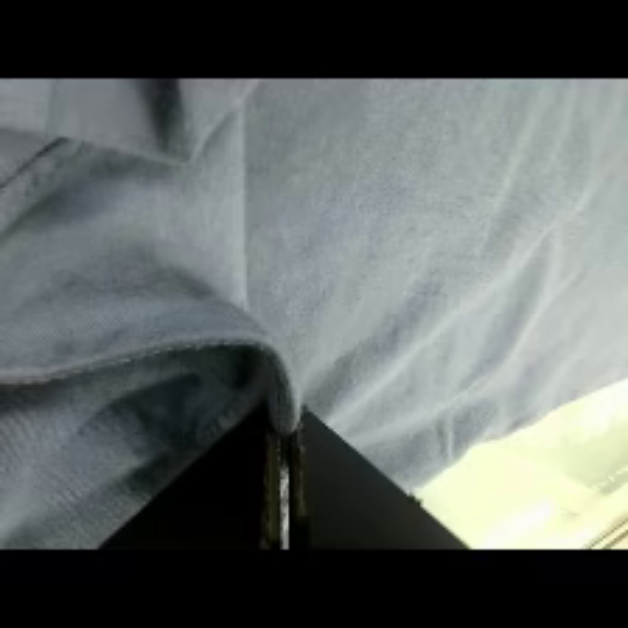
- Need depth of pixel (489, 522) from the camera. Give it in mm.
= 345
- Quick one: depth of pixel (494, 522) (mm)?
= 351
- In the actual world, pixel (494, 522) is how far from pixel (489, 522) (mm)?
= 8
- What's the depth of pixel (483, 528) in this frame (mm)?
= 346
